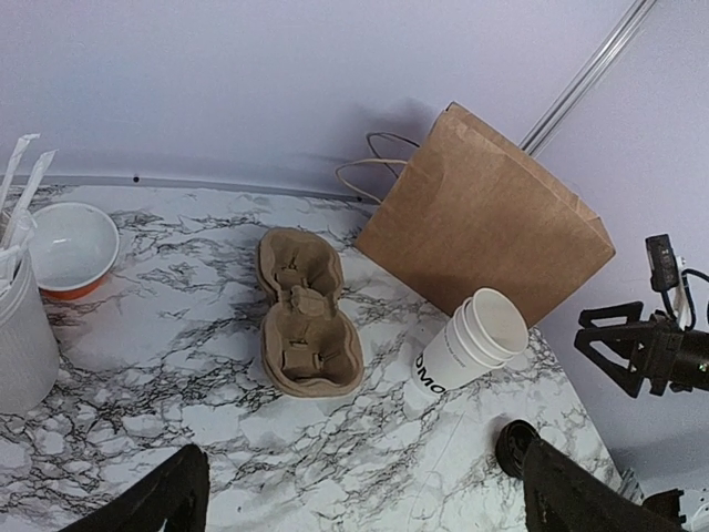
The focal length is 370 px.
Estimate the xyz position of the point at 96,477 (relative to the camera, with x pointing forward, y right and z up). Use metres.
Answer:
(0.231, -0.225, -0.173)

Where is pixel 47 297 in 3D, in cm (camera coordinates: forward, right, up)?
(29.5, -32.7, -2.5)

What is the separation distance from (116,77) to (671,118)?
93.8 centimetres

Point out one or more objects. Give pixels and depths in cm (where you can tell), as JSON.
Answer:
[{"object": "orange bowl", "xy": [69, 249], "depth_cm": 31.7}, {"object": "grey-white utensil holder", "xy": [21, 321]}]

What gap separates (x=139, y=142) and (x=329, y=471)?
485 mm

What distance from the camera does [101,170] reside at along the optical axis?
0.44 meters

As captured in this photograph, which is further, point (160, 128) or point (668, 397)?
point (668, 397)

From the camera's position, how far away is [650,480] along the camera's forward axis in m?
0.54

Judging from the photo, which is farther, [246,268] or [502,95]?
[502,95]

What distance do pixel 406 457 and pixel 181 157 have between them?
1.664 feet

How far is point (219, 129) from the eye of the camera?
486mm

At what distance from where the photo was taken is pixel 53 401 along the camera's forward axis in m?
0.25

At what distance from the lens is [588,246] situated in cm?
44.9

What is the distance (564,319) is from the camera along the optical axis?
73.3 cm

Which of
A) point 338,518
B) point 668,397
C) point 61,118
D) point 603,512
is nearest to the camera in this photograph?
point 603,512

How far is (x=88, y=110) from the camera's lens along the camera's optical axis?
0.36 meters

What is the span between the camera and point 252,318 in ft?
1.38

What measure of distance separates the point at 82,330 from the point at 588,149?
92.4 cm
